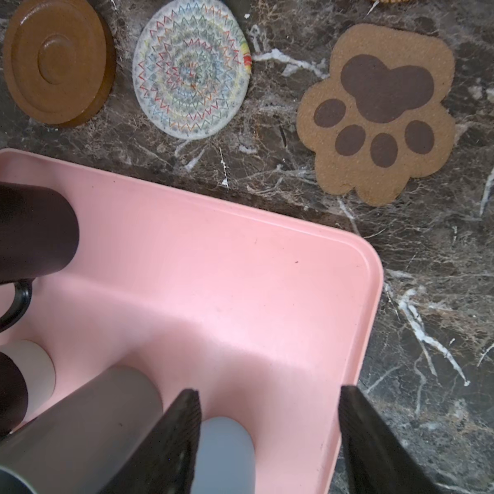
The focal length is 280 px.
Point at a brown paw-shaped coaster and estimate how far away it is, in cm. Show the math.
Pixel: (376, 126)
Edge pixels: (301, 100), (454, 132)
Size in pixels = √((454 − 301)² + (132 − 100)²) = 156 px
Real size ≈ 11.6 cm
Depth = focal length × real size / size in pixels = 280 × 11.6 / 156 = 20.8 cm
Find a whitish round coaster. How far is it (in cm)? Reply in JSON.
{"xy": [192, 55], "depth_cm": 23.2}
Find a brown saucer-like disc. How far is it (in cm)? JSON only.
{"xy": [60, 60], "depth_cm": 25.2}
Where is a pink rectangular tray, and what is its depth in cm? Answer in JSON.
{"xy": [217, 294], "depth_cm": 24.9}
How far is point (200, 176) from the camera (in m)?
0.246
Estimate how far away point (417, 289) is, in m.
0.223
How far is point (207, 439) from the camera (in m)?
0.224
